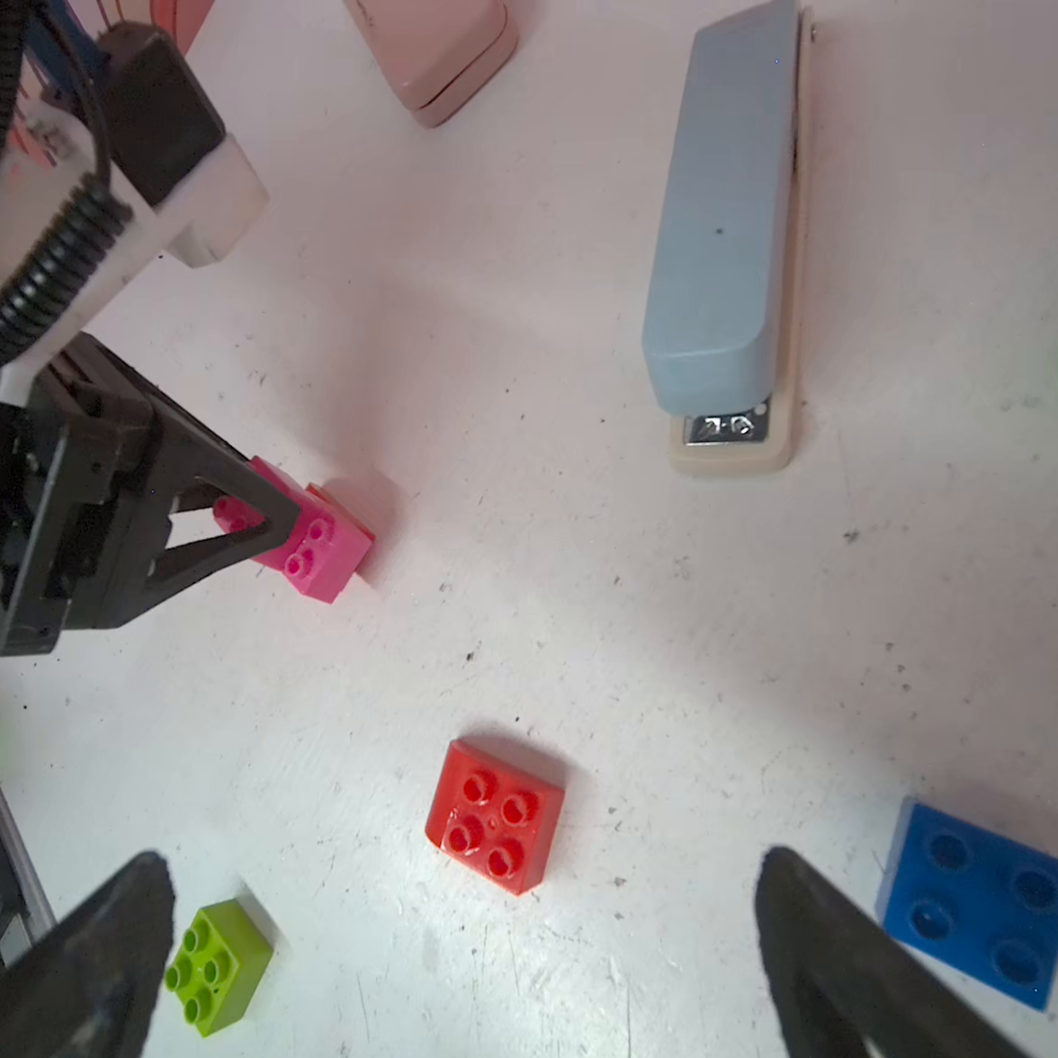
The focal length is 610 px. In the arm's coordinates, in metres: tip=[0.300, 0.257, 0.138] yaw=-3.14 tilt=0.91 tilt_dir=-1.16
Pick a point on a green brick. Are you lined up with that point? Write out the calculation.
Green brick: pixel (218, 969)
Going straight down, the gripper lands at: (645, 827)
Offset right in the image ≈ -0.171 m
Offset up in the image ≈ -0.056 m
Image right, in the arm's axes = (cos(yaw), sin(yaw)) = (cos(-3.14), sin(-3.14)) = (-1.000, -0.002)
Image up, in the arm's axes = (-sin(yaw), cos(yaw)) = (0.002, -1.000)
Move = offset right × image right + offset up × image up = -0.171 × (-1.000, -0.002) + (-0.056) × (0.002, -1.000) = (0.171, 0.056) m
New position = tip + move = (0.300, 0.257) + (0.171, 0.056) = (0.471, 0.313) m
Distance to move = √(0.171² + 0.056²) = 0.180 m
Lined up (within 0.02 m)? 0.180 ≥ 0.02, so no
